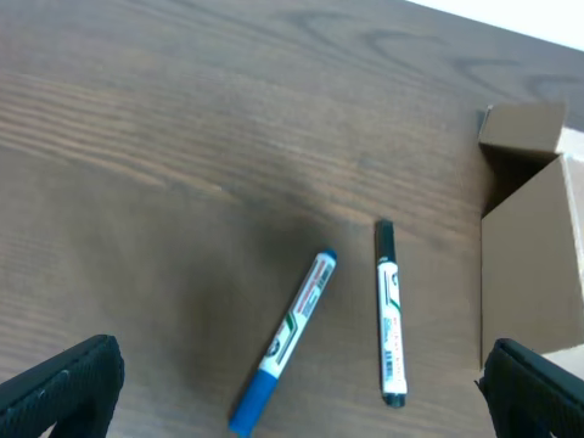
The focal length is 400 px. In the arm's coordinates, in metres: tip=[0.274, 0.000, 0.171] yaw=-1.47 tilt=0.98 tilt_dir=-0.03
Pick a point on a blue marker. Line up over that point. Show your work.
Blue marker: at (253, 402)
Where the gripper would land: (244, 409)
Offset right in the image ~ 0.005 m
Offset up in the image ~ 0.003 m
Image right, in the arm's axes = (cos(yaw), sin(yaw)) = (cos(-1.47), sin(-1.47)) = (0.101, -0.995)
Image up, in the arm's axes = (-sin(yaw), cos(yaw)) = (0.995, 0.101)
Move = offset right * image right + offset up * image up = 0.005 * (0.101, -0.995) + 0.003 * (0.995, 0.101) = (0.003, -0.005) m
Target = tip + move = (0.274, 0.000) + (0.003, -0.005) = (0.277, -0.005) m
Distance to move = sqrt(0.003**2 + (-0.005)**2) = 0.006 m
Lined up already (within 0.02 m)? 0.006 < 0.02, so yes
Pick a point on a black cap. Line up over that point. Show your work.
Black cap: at (386, 241)
Where the gripper would land: (244, 409)
Offset right in the image ~ 0.103 m
Offset up in the image ~ 0.124 m
Image right, in the arm's axes = (cos(yaw), sin(yaw)) = (cos(-1.47), sin(-1.47)) = (0.101, -0.995)
Image up, in the arm's axes = (-sin(yaw), cos(yaw)) = (0.995, 0.101)
Move = offset right * image right + offset up * image up = 0.103 * (0.101, -0.995) + 0.124 * (0.995, 0.101) = (0.134, -0.090) m
Target = tip + move = (0.274, 0.000) + (0.134, -0.090) = (0.408, -0.090) m
Distance to move = sqrt(0.134**2 + (-0.090)**2) = 0.161 m
Lined up already (within 0.02 m)? 0.161 >= 0.02, so no
